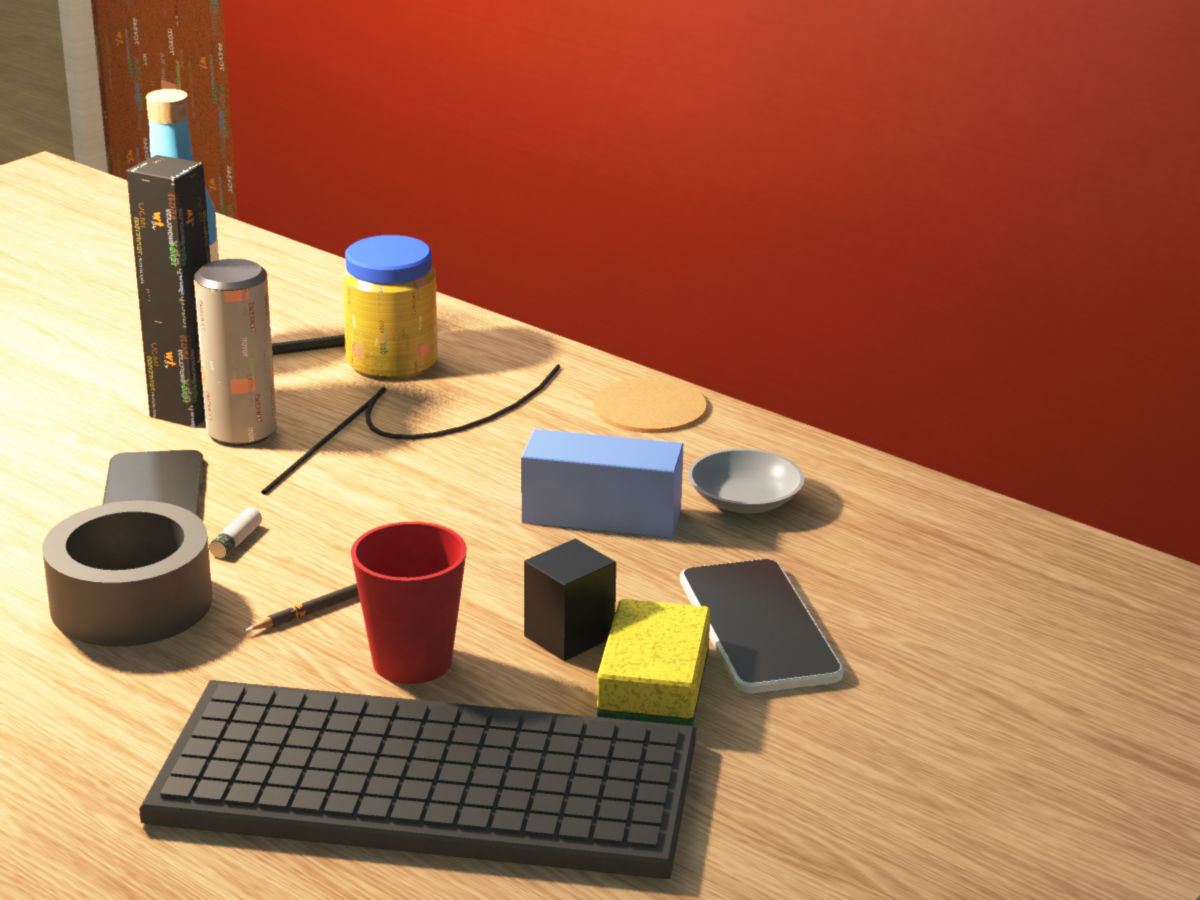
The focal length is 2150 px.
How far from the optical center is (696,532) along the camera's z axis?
151.4cm

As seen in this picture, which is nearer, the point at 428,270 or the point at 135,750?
the point at 135,750

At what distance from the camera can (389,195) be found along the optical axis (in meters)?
2.26

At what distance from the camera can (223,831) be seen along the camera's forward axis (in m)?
1.21

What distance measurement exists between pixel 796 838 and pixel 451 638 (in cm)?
26.2

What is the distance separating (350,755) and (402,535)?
0.17 m

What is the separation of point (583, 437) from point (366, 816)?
1.333 feet

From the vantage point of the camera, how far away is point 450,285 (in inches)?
88.52

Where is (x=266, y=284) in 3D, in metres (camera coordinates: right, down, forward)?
(-0.245, -0.122, 1.577)

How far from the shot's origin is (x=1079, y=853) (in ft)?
3.95

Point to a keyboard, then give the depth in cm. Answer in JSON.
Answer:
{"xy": [428, 778], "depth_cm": 122.7}

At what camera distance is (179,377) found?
5.338ft

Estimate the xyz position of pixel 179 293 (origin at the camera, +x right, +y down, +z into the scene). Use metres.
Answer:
(-0.312, -0.116, 1.592)

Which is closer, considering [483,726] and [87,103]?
[483,726]

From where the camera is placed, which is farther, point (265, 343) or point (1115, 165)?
point (1115, 165)

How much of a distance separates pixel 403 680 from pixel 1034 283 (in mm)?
721

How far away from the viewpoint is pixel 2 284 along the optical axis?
1.88m

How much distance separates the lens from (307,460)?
160.0 cm
